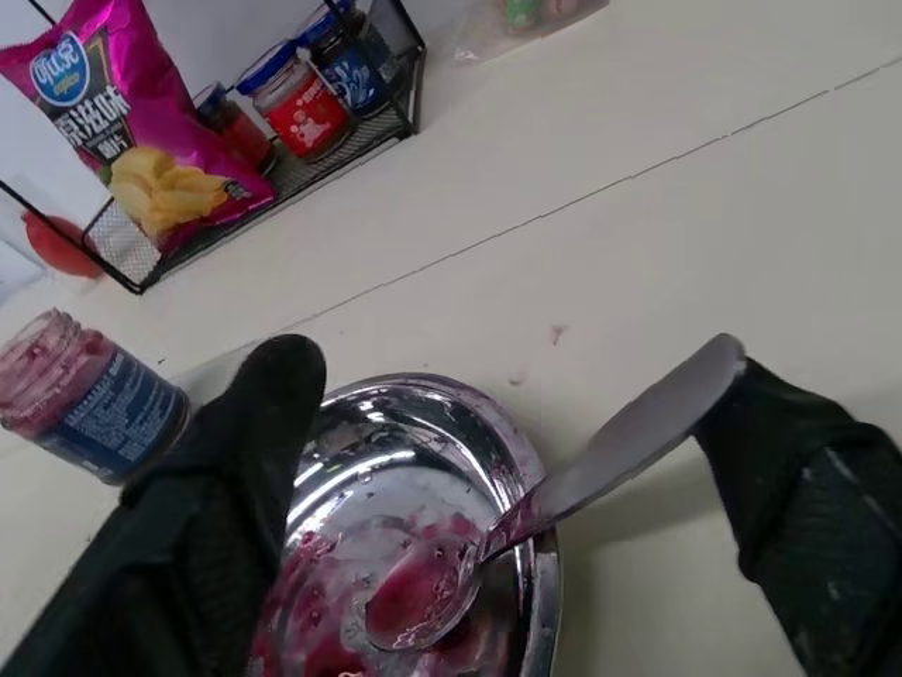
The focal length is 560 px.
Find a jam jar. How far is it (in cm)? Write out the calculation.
Pixel: (83, 402)
Edge pixels: (54, 453), (116, 344)
Apparent size = √((116 - 54)² + (453 - 344)²) = 125 px
True size ≈ 5.5 cm
Depth = focal length × true size / apparent size = 560 × 5.5 / 125 = 24.6 cm
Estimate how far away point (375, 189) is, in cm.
36.2
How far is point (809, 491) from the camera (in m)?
0.07
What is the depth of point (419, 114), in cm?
40.9
